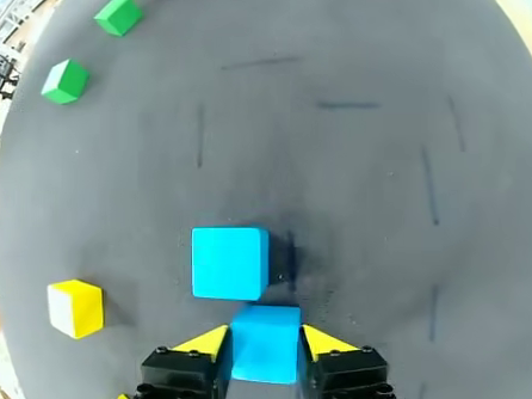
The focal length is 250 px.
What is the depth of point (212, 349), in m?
0.079
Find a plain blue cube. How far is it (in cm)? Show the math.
Location: (230, 257)
Edges: (230, 228), (230, 299)
Apparent span = 299 − 228 = 71 px
True span ≈ 2.9 cm
Distance = focal length × true span / apparent span = 250 × 2.9 / 71 = 10.2 cm
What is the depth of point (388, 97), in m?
0.121
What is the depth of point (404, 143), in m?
0.121
